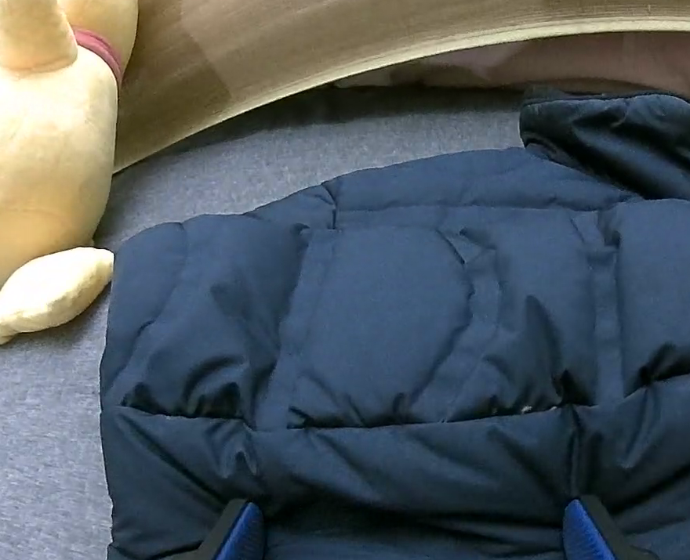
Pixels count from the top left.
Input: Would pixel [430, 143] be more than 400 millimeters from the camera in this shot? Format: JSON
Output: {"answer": false}
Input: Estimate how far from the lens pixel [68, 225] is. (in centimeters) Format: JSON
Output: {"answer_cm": 27.8}
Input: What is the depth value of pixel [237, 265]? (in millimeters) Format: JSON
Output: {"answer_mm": 143}
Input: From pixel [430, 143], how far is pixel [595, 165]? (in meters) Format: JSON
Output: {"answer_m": 0.120}
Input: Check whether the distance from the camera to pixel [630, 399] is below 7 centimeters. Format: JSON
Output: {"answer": false}
